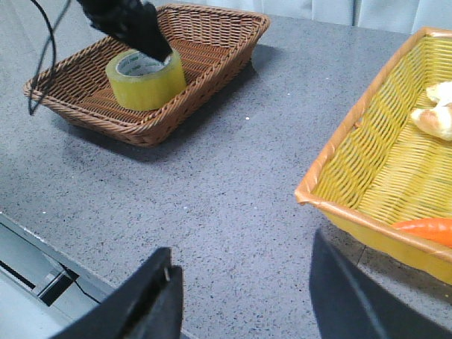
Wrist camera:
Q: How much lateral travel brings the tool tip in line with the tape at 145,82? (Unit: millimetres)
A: About 133 mm left.
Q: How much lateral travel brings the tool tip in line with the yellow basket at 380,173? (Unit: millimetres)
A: About 155 mm right.
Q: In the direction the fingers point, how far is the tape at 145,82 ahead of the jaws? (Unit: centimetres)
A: Around 42.2 cm to go.
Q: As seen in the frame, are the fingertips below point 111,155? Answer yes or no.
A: Yes.
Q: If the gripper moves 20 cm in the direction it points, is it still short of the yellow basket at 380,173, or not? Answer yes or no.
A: yes
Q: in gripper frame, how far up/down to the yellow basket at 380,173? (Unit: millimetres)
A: It's 76 mm down.
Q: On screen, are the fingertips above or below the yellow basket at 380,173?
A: In the picture, the fingertips are below the yellow basket at 380,173.
